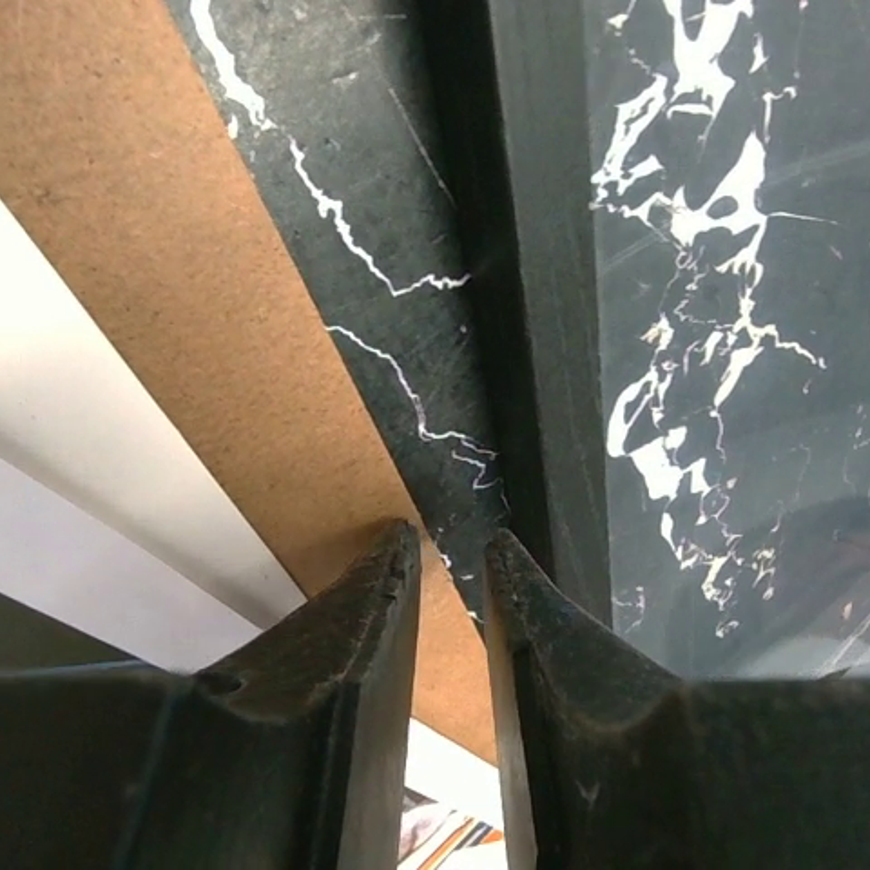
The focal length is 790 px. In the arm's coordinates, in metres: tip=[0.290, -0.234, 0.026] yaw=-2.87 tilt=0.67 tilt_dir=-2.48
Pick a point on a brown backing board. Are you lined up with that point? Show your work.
Brown backing board: pixel (55, 80)
Going straight down, the gripper lands at: (425, 514)
Offset right in the image ≈ -0.046 m
Offset up in the image ≈ 0.085 m
Image right, in the arm's axes = (cos(yaw), sin(yaw)) = (cos(-2.87), sin(-2.87)) = (-0.963, -0.268)
Image up, in the arm's axes = (-sin(yaw), cos(yaw)) = (0.268, -0.963)
Move = offset right × image right + offset up × image up = -0.046 × (-0.963, -0.268) + 0.085 × (0.268, -0.963) = (0.067, -0.070) m
Target = tip + move = (0.290, -0.234) + (0.067, -0.070) = (0.357, -0.304) m
Length of the move = √(0.067² + (-0.070)²) = 0.097 m
Lined up (within 0.02 m)? 0.097 ≥ 0.02, so no
